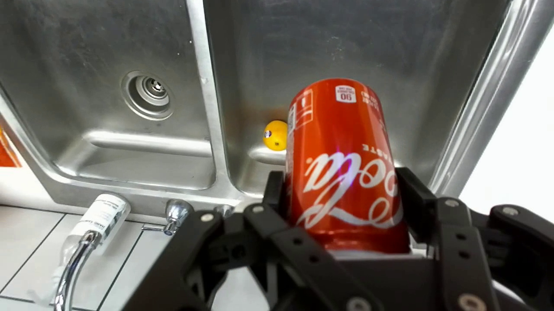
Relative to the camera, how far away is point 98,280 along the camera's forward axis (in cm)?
62.2

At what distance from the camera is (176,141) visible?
0.701 m

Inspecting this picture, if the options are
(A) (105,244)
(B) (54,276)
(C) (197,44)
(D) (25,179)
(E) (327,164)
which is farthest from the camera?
(D) (25,179)

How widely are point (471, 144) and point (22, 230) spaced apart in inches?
36.11

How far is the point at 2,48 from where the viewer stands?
0.530 m

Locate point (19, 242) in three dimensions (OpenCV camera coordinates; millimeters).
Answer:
(-568, 198, 688)

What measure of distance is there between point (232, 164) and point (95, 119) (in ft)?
1.145

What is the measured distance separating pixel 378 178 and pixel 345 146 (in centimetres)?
2.0

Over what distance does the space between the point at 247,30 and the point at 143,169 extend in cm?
37.3

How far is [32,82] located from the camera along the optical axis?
592 mm

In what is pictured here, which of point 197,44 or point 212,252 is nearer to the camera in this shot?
point 212,252

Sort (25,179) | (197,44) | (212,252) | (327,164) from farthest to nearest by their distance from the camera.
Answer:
(25,179)
(197,44)
(327,164)
(212,252)

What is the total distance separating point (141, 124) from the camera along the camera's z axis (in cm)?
70.6

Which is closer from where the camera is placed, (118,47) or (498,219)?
(498,219)

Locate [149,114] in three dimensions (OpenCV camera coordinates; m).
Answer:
(-0.288, -0.082, 0.697)

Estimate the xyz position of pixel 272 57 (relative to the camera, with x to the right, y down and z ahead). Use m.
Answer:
(-0.014, -0.168, 0.561)

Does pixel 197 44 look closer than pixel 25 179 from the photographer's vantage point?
Yes

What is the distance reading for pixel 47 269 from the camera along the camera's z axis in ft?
2.104

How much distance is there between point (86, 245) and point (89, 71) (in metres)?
0.395

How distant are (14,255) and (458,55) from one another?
0.916 metres

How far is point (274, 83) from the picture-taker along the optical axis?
59.4 centimetres

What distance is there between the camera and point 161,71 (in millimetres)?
620

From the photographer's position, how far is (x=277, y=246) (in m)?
0.092
